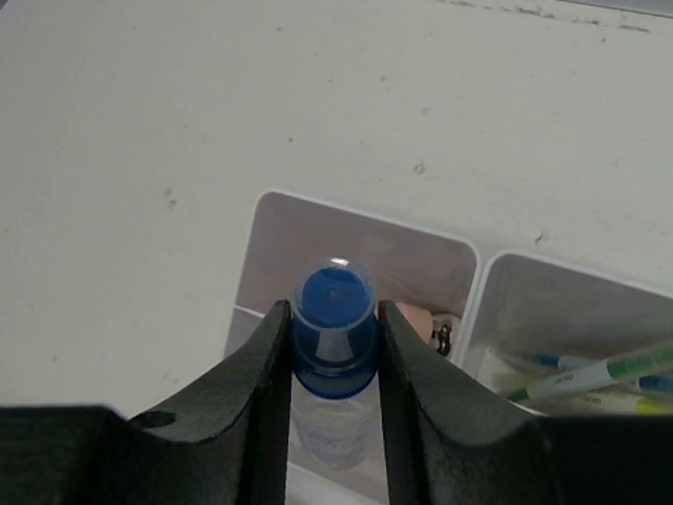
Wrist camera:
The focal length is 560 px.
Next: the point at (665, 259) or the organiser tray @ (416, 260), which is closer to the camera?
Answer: organiser tray @ (416, 260)
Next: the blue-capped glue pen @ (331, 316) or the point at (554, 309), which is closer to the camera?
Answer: blue-capped glue pen @ (331, 316)
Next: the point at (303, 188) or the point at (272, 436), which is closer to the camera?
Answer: point at (272, 436)
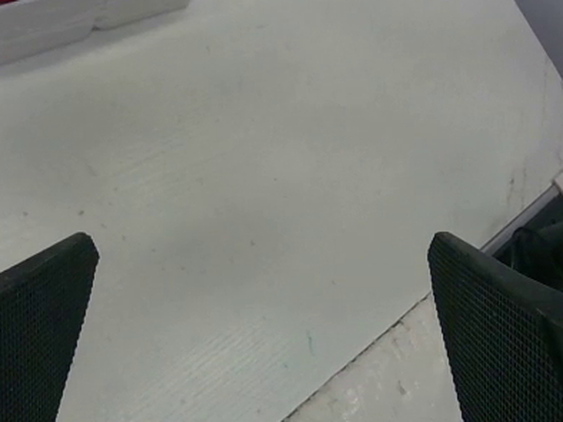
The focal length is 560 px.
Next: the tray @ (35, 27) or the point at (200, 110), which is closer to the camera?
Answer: tray @ (35, 27)
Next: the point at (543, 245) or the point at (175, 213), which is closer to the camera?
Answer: point at (175, 213)
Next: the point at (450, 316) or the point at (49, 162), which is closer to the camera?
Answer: point at (450, 316)
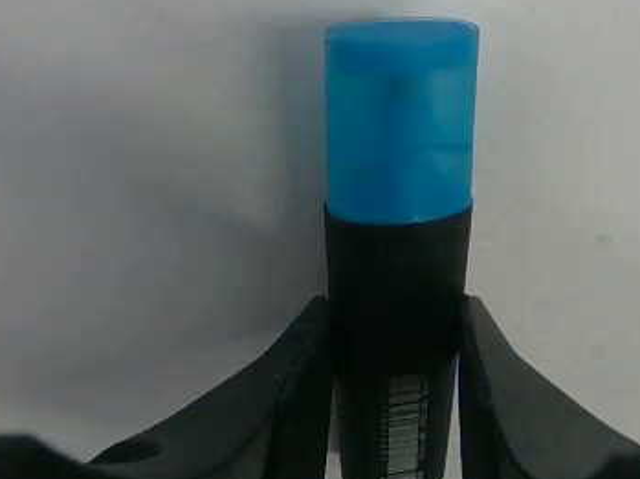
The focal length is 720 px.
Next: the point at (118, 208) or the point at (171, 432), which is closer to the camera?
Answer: point at (171, 432)
